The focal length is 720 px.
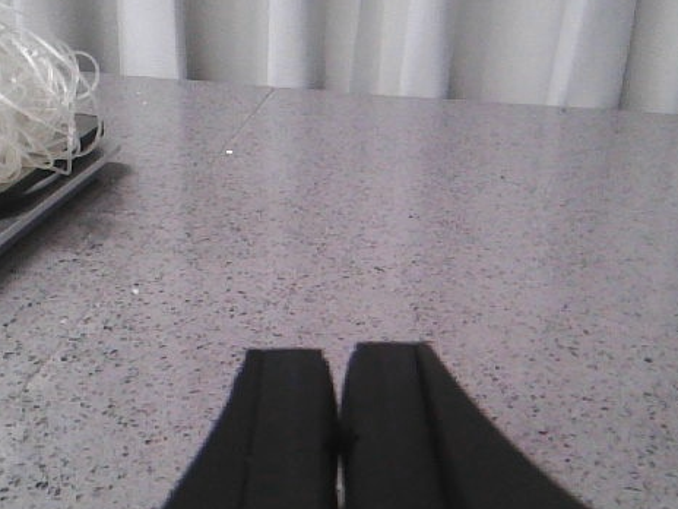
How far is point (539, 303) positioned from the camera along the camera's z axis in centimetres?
34.5

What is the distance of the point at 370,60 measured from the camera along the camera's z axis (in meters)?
0.696

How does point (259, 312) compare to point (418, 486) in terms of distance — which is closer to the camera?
point (418, 486)

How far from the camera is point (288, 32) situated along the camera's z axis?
2.228 ft

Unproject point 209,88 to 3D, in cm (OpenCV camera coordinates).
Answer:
(-12.5, -16.0, 68.3)

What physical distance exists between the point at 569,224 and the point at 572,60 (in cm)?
29.7

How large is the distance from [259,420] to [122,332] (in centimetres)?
22.8

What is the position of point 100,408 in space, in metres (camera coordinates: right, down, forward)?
(-0.085, 0.055, 0.261)

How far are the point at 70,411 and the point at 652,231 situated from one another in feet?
1.091

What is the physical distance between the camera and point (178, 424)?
10.05 inches

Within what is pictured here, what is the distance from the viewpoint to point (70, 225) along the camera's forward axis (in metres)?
0.390

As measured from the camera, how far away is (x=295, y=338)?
30.7 cm

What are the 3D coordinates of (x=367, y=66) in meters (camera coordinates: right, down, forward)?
(0.028, -0.185, 0.698)

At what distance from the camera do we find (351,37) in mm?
689

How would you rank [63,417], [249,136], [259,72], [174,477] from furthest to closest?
1. [259,72]
2. [249,136]
3. [63,417]
4. [174,477]

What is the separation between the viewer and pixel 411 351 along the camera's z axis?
0.354 feet

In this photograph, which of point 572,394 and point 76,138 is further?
point 76,138

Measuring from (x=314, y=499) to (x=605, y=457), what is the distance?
205 millimetres

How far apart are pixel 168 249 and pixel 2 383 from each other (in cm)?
12.0

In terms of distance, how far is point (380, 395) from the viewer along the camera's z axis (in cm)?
9.7

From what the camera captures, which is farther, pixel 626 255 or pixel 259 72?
pixel 259 72

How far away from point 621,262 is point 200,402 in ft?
0.790

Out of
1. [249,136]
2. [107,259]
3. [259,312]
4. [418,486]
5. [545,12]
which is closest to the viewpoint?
[418,486]
